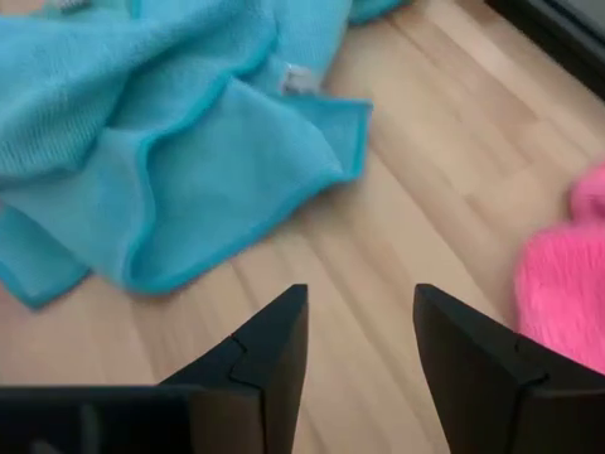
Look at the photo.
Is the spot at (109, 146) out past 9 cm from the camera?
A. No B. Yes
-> B
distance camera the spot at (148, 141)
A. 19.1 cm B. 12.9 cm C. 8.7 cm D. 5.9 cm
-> A
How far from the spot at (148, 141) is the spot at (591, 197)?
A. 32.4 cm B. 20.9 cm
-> B
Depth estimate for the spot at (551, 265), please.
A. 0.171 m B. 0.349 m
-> A
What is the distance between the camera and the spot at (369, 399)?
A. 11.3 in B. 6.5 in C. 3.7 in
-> B
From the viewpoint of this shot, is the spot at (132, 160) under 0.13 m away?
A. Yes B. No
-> B
